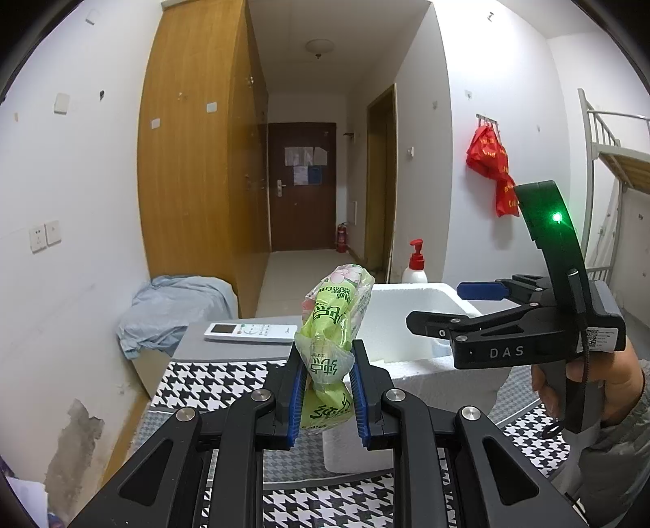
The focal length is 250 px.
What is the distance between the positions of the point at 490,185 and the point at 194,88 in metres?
1.879

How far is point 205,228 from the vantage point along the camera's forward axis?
1.253 meters

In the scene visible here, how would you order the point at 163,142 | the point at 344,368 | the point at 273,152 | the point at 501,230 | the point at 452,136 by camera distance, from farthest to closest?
the point at 273,152
the point at 501,230
the point at 452,136
the point at 163,142
the point at 344,368

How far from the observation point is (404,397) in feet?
0.248

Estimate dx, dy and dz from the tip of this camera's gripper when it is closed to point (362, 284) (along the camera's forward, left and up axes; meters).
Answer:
(0.005, -0.019, 0.034)

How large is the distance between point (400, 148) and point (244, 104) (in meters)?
1.295

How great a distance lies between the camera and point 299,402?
84mm

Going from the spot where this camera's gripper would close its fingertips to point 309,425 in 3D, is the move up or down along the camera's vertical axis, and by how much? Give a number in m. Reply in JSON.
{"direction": "down", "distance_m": 0.030}

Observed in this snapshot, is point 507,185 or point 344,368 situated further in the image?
point 507,185

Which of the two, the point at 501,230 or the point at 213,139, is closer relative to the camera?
the point at 213,139

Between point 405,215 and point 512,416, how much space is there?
1.842 m

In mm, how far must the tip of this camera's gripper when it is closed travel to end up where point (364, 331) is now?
207

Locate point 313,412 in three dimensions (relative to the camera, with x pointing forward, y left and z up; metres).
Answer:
(0.100, 0.006, -0.057)

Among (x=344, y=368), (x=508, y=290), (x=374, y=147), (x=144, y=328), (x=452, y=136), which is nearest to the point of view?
(x=344, y=368)

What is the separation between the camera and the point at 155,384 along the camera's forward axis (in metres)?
0.995

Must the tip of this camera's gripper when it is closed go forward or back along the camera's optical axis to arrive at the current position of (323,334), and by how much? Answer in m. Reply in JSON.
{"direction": "back", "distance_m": 0.034}

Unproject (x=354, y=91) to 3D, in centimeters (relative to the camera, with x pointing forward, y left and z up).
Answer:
(275.4, -37.8, 269.1)

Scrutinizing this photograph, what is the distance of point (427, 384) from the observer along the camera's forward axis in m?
0.165

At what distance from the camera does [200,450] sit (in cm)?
6.0

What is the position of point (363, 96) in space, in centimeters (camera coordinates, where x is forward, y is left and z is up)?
(243.7, -44.6, 228.9)

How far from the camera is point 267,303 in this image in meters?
2.285

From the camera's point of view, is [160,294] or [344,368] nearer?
[344,368]

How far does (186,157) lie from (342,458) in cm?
145.6

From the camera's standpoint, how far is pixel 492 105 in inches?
42.20

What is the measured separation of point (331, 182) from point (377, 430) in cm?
391.9

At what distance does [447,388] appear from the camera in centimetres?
16.9

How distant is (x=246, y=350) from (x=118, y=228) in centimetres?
111.6
